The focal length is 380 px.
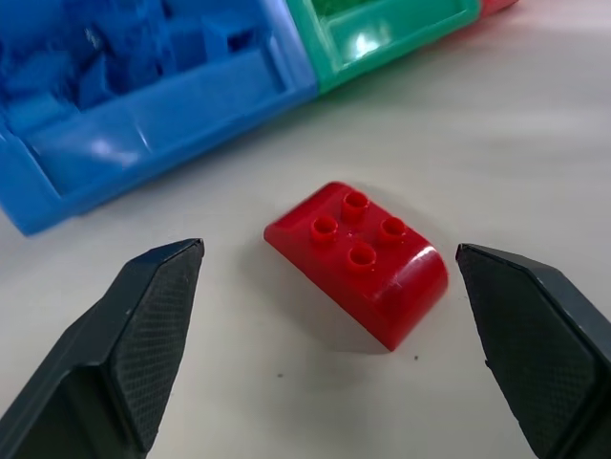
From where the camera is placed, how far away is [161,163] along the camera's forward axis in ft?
0.460

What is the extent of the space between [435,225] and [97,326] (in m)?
0.124

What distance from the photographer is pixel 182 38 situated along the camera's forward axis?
17.5cm

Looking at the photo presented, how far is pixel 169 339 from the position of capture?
2.99 inches

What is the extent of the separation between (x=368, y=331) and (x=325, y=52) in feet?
0.399

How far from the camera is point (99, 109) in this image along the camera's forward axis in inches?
5.13

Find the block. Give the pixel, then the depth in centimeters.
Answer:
(358, 258), 12.6 centimeters

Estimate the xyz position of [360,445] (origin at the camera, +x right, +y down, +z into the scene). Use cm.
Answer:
(1.5, 5.8, 10.1)

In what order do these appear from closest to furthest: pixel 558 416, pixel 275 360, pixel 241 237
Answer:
pixel 558 416 < pixel 275 360 < pixel 241 237

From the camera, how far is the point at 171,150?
140 millimetres

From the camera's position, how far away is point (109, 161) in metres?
0.131

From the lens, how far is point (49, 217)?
0.413 ft

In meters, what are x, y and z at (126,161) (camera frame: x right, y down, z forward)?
(-0.064, -0.025, 0.133)

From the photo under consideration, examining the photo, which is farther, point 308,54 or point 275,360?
point 308,54

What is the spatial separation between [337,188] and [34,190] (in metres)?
0.104

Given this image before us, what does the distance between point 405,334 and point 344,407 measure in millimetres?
30

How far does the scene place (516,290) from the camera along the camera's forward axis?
0.076 meters

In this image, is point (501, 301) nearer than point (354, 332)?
Yes
